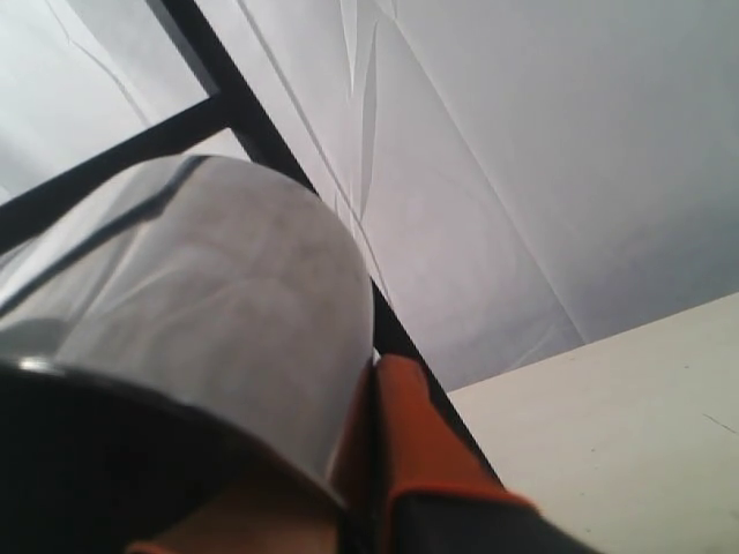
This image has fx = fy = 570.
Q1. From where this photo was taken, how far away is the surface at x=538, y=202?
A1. Around 51.2 centimeters.

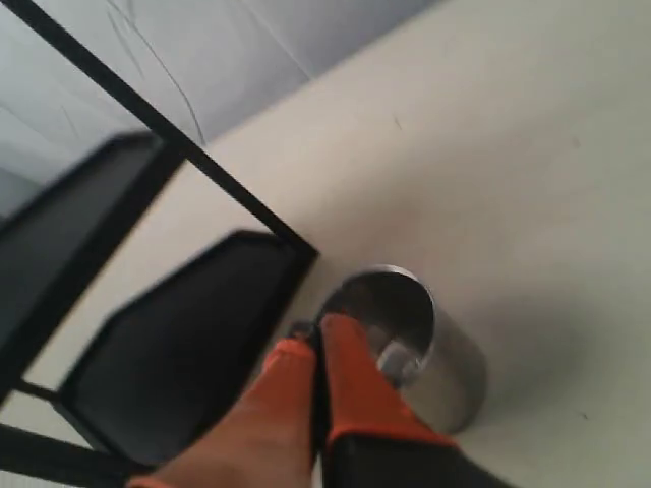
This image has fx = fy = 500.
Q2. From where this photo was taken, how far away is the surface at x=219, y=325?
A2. Around 44.3 centimeters.

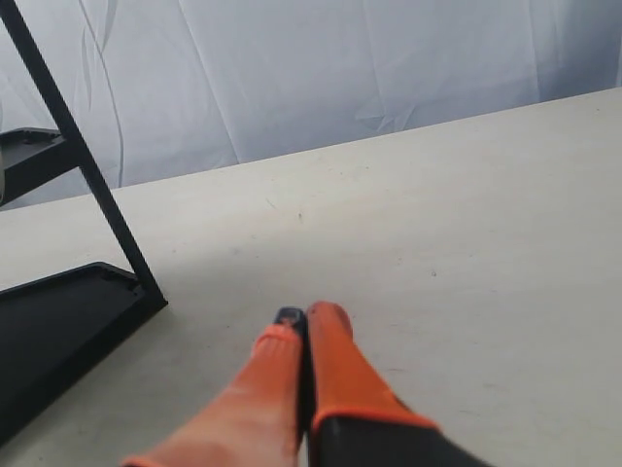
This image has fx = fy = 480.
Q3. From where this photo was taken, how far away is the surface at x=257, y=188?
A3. Around 58.1 centimeters.

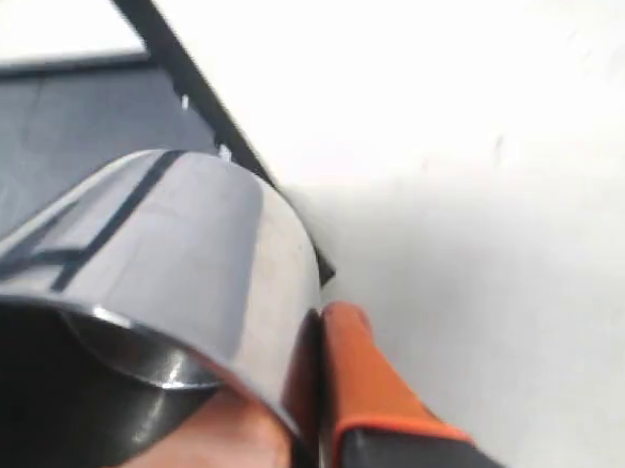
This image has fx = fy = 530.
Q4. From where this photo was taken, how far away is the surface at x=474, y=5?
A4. Around 41.4 centimeters.

